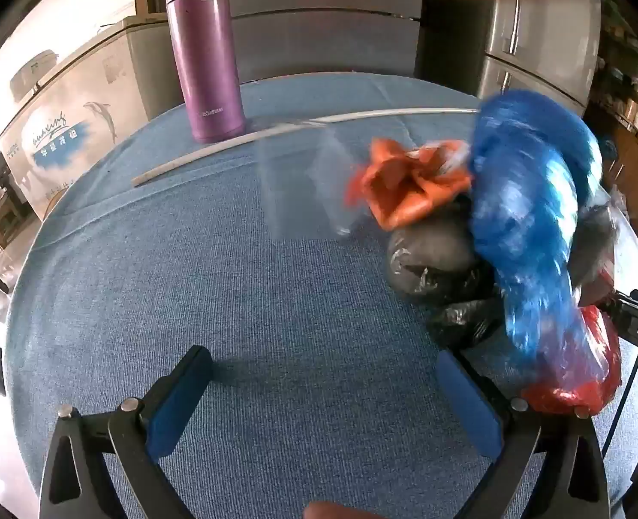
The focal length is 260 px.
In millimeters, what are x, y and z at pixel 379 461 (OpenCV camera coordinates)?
(25, 84, 84)

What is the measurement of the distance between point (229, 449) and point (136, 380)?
2.47 inches

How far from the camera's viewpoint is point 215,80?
20.4cm

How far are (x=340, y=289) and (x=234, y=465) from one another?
0.103 m

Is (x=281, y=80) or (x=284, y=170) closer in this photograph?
(x=284, y=170)

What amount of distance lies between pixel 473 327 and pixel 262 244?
124 millimetres

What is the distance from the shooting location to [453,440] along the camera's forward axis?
86 mm

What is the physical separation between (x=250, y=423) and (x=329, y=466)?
0.039 meters

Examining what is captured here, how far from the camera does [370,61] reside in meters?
0.515

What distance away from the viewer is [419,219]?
4.13 inches

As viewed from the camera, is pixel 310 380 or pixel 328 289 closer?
pixel 310 380

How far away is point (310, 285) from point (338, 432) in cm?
7.6

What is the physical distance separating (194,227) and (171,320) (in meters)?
0.071

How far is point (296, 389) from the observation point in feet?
0.349

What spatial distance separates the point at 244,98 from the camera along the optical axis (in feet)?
1.169

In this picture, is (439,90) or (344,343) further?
(439,90)

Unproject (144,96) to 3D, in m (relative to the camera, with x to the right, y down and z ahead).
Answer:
(-0.553, -0.527, 0.577)

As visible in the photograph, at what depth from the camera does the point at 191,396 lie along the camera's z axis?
8.4 centimetres

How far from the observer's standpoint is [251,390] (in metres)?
0.105

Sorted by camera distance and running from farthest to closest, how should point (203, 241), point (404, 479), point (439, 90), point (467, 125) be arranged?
1. point (439, 90)
2. point (467, 125)
3. point (203, 241)
4. point (404, 479)

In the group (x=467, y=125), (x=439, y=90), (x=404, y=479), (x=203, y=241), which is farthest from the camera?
(x=439, y=90)

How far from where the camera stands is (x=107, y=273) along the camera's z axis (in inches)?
5.76

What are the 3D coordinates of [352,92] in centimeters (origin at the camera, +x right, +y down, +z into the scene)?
(5.2, -27.1, 36.0)
